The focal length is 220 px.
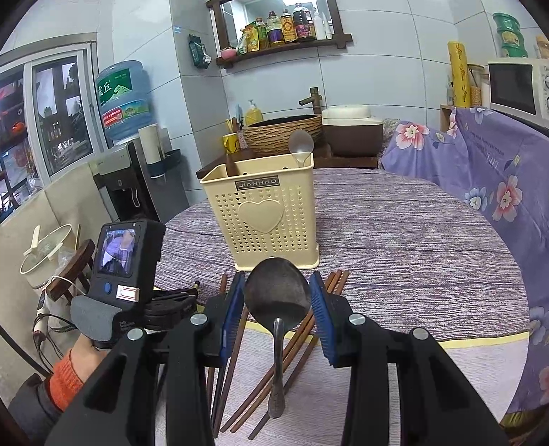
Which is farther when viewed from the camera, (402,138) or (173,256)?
(402,138)

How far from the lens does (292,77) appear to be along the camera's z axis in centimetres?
101.5

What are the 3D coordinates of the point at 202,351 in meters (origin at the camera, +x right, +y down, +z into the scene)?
(-0.025, 0.044, 0.062)

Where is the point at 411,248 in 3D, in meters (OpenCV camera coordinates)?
(0.217, 0.041, 0.296)

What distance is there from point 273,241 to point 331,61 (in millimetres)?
1125

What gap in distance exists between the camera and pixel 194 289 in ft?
0.92

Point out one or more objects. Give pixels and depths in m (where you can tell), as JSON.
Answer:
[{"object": "holder", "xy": [265, 221], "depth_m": 0.278}, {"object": "chopsticks", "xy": [298, 334], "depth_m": 0.221}, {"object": "basin", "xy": [282, 134], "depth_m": 0.806}, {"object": "metal spoon", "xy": [277, 299], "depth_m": 0.103}, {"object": "flowered cover", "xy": [497, 178]}]

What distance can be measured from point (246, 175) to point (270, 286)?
6.56 inches

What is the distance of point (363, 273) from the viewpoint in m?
0.28

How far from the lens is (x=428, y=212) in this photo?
36.2 centimetres

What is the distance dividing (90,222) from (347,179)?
3.821ft

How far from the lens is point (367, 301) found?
24.3 cm

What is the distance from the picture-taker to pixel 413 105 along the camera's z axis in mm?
900

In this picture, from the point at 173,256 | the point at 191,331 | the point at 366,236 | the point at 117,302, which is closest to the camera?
the point at 191,331

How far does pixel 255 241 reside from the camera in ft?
1.00

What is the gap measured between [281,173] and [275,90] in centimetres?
109.5

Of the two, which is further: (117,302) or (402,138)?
(402,138)

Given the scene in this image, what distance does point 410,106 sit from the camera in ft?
2.99
